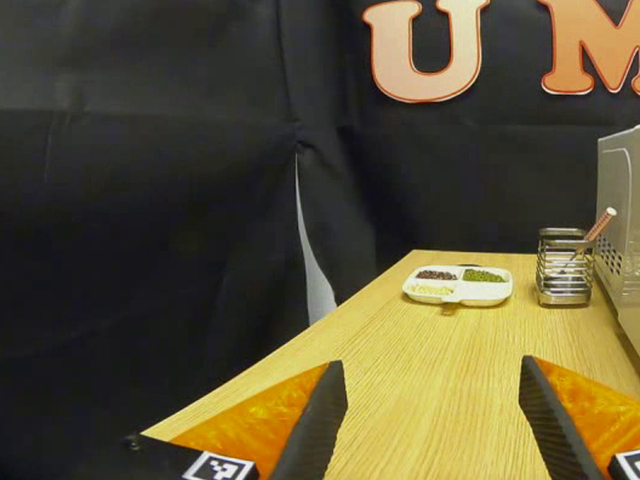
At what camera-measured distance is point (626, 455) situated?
56 mm

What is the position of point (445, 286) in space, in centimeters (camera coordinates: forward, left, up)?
(54.4, -18.1, -8.1)

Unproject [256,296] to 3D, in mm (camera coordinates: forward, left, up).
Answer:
(961, 164, -161)

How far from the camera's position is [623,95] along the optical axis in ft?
1.952

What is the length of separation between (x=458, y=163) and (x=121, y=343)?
2.799 ft

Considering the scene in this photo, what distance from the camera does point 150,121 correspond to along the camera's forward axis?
652mm

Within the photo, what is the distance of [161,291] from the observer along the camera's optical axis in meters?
0.733

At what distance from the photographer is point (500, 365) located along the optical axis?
1.078ft

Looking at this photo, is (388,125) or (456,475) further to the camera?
(388,125)

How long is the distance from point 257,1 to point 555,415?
112.5 cm

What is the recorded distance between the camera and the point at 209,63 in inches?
29.80

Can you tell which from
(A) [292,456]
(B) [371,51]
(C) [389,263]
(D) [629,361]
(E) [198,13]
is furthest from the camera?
(C) [389,263]

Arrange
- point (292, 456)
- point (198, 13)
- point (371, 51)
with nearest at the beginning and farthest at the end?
point (292, 456)
point (198, 13)
point (371, 51)

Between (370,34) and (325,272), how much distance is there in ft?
2.466

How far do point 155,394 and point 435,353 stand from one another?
630 millimetres

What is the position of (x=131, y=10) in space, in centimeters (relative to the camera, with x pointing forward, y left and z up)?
(56.3, 40.7, 46.7)

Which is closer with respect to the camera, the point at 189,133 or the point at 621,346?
the point at 621,346

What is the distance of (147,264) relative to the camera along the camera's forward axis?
27.54 inches

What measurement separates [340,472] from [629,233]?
393mm

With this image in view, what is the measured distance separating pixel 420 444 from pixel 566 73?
33.44 inches

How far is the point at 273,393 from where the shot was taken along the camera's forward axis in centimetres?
12.7

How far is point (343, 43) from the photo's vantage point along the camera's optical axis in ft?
3.028

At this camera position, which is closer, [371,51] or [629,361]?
[629,361]
